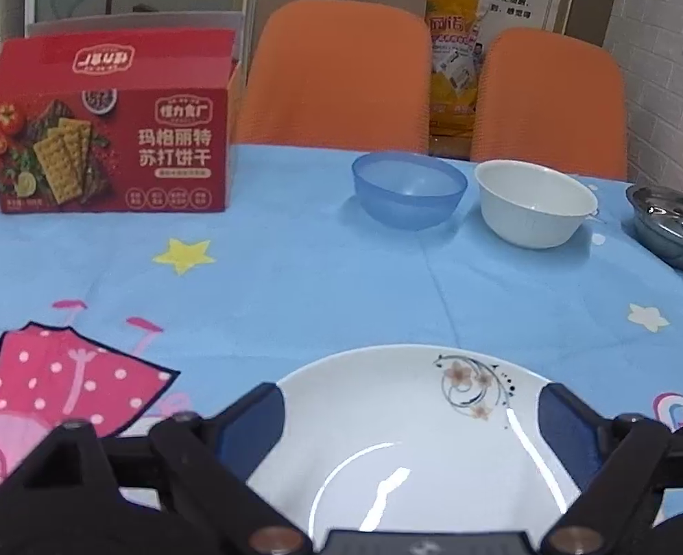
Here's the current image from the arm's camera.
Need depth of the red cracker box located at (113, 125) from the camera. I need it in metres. It's 0.370 metres away.
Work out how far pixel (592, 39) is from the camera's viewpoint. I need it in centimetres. 127.7 centimetres, roughly.
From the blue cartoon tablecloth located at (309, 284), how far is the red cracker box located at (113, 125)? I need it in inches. 8.1 inches or so.
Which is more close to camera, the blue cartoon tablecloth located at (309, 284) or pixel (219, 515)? Pixel (219, 515), by the look of it.
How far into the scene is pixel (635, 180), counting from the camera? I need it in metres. Pixel (635, 180) sits about 1.136 metres away.
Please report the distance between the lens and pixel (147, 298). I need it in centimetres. Somewhere near 32.2 centimetres.
